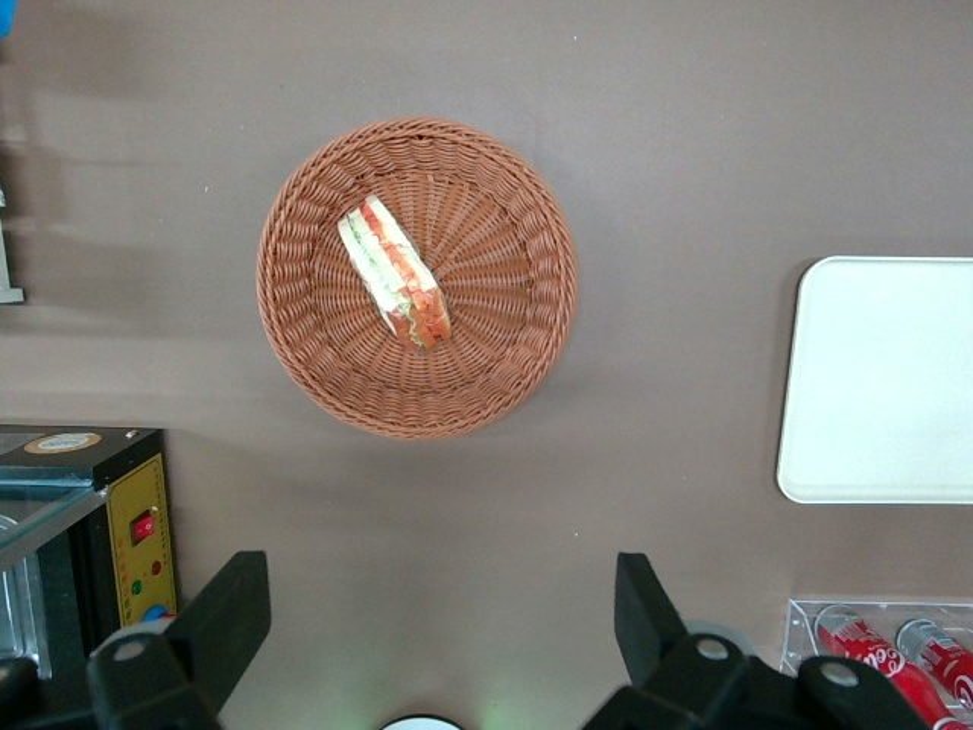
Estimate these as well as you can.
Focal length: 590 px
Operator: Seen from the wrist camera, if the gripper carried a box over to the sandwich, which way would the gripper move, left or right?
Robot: left
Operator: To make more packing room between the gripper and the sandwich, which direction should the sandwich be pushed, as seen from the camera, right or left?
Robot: left
